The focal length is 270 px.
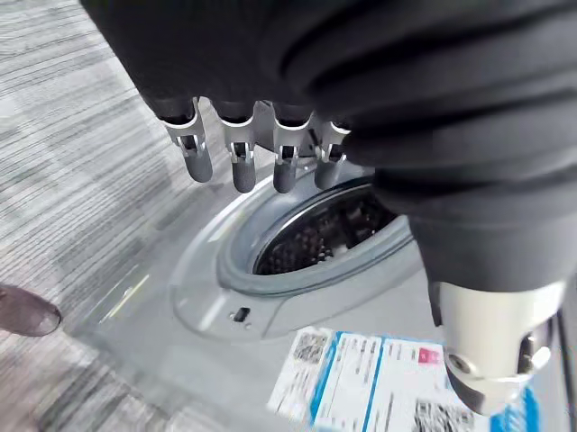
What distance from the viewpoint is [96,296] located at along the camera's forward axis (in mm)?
525

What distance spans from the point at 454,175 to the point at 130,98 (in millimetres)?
738

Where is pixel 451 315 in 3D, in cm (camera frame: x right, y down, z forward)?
(4.3, 2.5, 7.5)

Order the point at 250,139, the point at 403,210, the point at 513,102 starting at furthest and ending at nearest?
the point at 250,139, the point at 403,210, the point at 513,102

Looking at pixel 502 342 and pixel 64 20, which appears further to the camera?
pixel 64 20

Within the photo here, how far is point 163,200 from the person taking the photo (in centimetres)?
64.4

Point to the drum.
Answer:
(325,238)

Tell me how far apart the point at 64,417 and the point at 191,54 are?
660mm

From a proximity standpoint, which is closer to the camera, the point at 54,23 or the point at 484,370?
the point at 484,370

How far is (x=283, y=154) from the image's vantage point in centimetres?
16.6

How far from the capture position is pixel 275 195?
22.84 inches

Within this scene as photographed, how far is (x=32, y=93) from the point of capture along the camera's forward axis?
0.489 m

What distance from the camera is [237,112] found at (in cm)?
13.1

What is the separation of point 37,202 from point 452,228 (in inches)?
25.44

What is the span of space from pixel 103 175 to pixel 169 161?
0.145m

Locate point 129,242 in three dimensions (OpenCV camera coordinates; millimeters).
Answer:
(-350, 37, 579)

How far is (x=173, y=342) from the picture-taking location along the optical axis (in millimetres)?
314

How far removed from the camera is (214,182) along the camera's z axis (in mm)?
736
